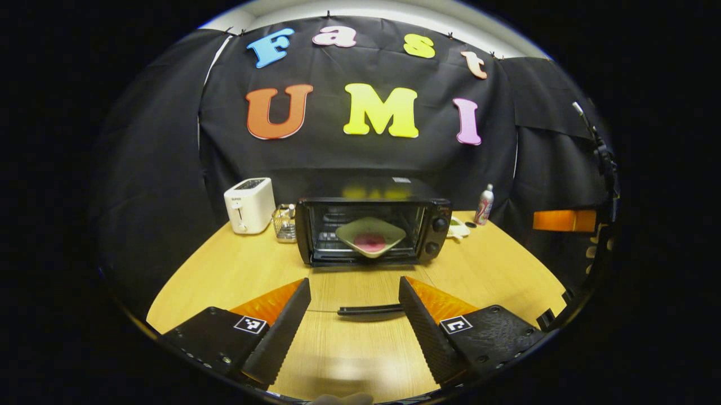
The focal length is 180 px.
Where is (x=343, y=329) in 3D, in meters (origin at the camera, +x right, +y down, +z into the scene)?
(-0.024, 0.227, 0.228)

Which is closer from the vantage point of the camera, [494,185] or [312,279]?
[312,279]

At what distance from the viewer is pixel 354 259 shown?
0.371 metres

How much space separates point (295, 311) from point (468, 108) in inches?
41.28

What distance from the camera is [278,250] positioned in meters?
0.416

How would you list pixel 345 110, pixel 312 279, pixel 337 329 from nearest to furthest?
pixel 337 329
pixel 312 279
pixel 345 110

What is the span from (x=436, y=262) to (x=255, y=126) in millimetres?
850

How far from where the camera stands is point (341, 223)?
479 mm

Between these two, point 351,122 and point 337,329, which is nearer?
point 337,329

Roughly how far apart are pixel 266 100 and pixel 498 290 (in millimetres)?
1059

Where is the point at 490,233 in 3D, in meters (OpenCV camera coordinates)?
(0.476, 0.106, 0.514)

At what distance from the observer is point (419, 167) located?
2.441 ft

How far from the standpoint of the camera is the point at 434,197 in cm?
34.3

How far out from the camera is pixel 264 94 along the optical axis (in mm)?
550

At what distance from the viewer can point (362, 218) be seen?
0.474m

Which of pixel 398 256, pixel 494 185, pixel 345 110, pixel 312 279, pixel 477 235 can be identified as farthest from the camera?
pixel 494 185

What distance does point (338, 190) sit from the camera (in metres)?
0.364

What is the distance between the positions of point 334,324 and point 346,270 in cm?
14.9

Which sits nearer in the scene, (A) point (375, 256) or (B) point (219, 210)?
(A) point (375, 256)

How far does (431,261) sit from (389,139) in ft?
1.828

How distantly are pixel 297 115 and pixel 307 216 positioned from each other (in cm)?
55.1

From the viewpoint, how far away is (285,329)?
2.98 inches

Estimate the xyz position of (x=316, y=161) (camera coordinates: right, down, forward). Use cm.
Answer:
(-16.9, -20.7, 68.6)
